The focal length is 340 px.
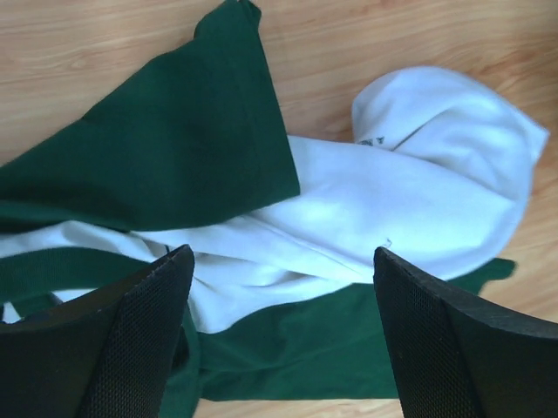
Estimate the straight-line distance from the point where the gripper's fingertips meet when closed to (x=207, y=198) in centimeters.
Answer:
9.6

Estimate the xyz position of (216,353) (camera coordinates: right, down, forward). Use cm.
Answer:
(-5.4, 11.3, 26.9)

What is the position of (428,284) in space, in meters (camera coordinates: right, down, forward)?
(0.043, 0.022, 0.102)

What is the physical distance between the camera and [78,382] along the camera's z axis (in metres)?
0.068

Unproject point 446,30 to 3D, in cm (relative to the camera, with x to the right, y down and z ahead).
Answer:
(13.5, -15.2, 28.1)

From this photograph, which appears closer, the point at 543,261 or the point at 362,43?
the point at 362,43

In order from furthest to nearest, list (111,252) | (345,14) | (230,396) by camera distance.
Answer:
(230,396) > (345,14) > (111,252)

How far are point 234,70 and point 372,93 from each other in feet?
0.359

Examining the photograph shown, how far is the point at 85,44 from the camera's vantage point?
0.232m

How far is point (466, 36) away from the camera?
285 mm

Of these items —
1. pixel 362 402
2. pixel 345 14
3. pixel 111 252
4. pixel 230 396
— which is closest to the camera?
pixel 111 252

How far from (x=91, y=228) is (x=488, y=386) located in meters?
0.220

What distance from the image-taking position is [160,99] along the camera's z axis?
0.224 metres

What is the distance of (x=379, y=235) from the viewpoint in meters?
0.234

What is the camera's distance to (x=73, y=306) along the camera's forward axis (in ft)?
0.275

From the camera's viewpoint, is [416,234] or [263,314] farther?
[263,314]

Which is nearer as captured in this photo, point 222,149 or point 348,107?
point 222,149

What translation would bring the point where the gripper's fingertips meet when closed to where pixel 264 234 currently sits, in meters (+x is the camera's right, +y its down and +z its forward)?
(-0.013, -0.004, 0.086)

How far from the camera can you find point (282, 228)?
242 mm

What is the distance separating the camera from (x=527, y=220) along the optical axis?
0.338 metres

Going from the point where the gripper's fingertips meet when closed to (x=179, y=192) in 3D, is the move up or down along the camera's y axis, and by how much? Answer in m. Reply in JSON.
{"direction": "up", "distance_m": 0.033}

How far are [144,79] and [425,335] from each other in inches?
8.70

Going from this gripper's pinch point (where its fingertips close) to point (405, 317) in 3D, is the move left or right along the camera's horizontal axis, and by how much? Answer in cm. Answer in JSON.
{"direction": "right", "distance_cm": 4.1}

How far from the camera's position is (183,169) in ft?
0.746

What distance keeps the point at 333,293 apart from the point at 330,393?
0.134 metres

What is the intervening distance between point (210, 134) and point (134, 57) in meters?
0.083

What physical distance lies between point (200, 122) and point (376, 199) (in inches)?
5.14
